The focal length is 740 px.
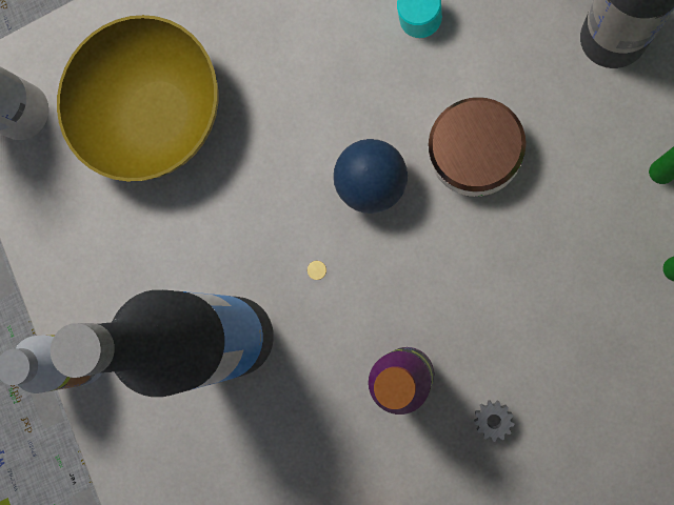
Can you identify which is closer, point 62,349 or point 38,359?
point 62,349

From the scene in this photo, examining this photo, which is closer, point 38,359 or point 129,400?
point 38,359

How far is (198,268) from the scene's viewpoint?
721 mm

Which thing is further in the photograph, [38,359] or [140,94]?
[140,94]

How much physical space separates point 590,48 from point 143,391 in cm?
47.7

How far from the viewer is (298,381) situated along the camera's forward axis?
2.283 ft

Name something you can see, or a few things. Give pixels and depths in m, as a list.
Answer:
- ball (370,176): 0.634 m
- coin (316,269): 0.700 m
- bowl (137,98): 0.742 m
- can (476,146): 0.653 m

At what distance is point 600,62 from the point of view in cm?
66.9

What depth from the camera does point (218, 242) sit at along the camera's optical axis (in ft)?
2.362

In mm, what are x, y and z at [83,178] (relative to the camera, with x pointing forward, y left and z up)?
(748, 255, 75)

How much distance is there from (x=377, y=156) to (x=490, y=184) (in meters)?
0.102

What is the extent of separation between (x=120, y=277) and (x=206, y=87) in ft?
0.668

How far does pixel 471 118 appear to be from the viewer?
65.6 cm

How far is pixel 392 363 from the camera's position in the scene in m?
0.566

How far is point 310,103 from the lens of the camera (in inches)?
28.24

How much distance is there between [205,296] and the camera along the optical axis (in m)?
0.582

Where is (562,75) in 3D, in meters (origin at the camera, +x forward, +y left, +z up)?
(0.681, -0.207, 0.162)

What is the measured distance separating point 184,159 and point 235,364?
198 mm
